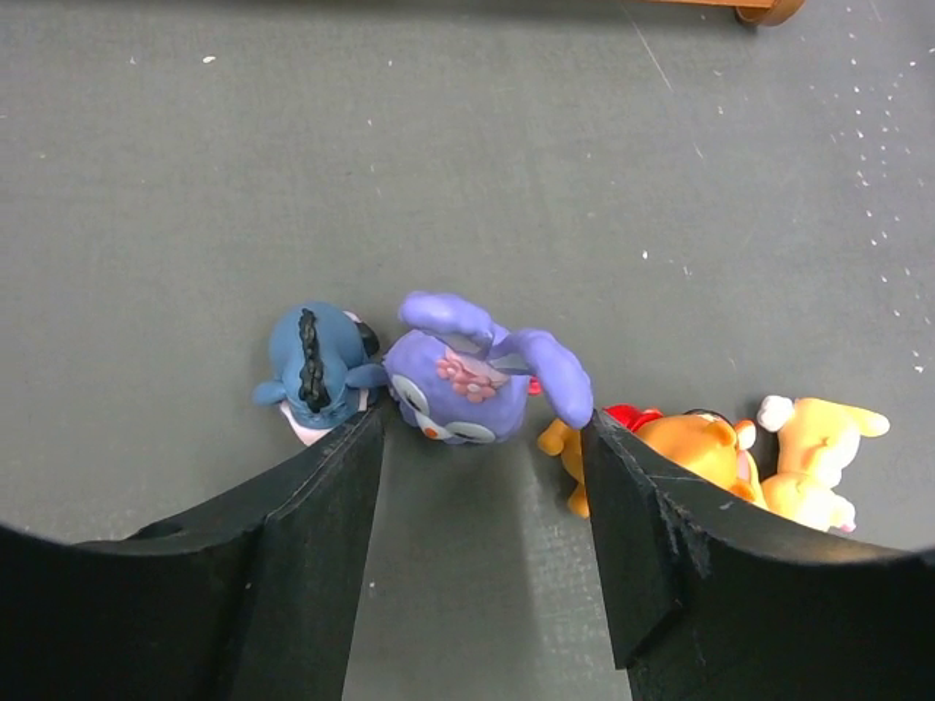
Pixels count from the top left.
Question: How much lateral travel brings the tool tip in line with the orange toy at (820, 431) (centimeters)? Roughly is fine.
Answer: My estimate is 10 cm to the right.

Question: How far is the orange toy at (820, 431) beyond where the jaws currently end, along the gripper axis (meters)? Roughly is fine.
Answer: 0.01 m from the fingertips.

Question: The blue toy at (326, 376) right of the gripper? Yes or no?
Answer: no

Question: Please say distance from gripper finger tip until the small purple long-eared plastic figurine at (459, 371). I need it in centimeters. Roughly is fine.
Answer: It measures 2 cm.

